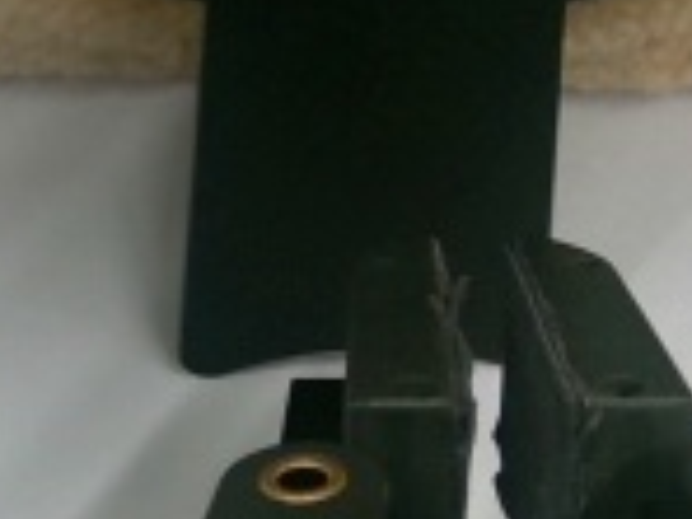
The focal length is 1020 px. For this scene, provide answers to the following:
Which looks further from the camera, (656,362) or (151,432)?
(151,432)

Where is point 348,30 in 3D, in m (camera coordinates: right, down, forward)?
(0.001, -0.033, 0.151)

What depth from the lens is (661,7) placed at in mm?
177

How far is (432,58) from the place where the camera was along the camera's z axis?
0.496 feet

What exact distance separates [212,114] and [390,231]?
0.031 metres

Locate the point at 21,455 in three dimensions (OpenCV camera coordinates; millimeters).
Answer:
(-46, 28, 147)

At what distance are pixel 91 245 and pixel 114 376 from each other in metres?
0.023

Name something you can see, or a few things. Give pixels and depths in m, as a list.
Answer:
- dark ribbed strap (385, 91): 0.152 m

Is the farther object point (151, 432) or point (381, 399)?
point (151, 432)

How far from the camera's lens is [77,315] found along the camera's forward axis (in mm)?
158

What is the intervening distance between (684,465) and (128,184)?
0.115 meters

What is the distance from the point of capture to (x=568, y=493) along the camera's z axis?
80 mm

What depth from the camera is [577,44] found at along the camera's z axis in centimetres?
17.8

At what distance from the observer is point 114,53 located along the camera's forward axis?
176 mm

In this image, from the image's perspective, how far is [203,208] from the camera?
153 mm

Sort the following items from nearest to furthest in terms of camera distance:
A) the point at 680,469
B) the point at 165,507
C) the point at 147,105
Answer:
the point at 680,469
the point at 165,507
the point at 147,105

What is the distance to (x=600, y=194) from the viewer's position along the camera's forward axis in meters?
0.173
